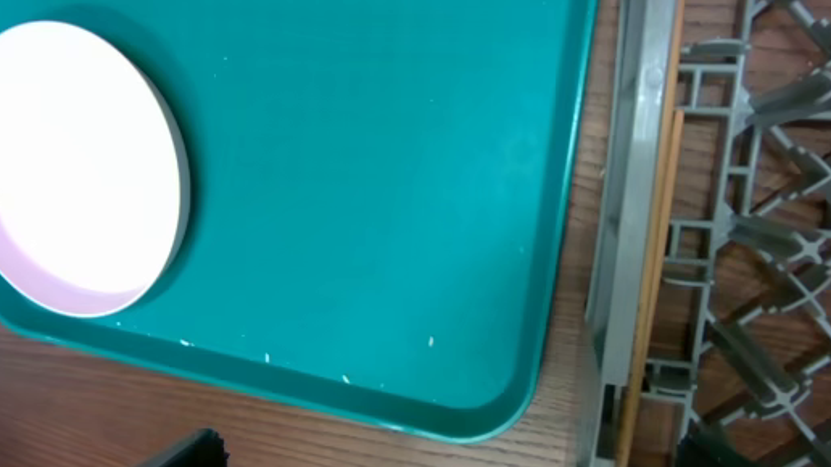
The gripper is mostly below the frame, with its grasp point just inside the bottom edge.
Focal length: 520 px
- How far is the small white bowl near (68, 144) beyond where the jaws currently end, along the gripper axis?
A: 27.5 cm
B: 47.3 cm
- A
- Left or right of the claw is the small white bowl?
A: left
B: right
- A
